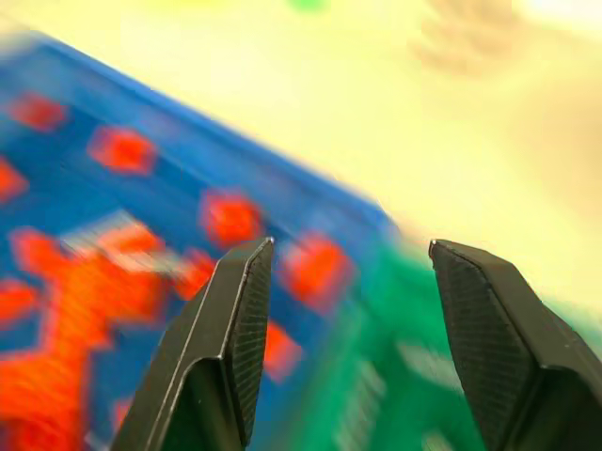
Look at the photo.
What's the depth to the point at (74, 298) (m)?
0.212 metres.

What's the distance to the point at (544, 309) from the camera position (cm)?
6.4 centimetres.

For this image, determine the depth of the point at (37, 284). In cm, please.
Around 21.7 centimetres.

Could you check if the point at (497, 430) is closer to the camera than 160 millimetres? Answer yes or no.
Yes.

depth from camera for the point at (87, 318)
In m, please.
Around 0.205 metres.

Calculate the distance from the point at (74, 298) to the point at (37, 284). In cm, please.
Straight line: 2.8 centimetres.

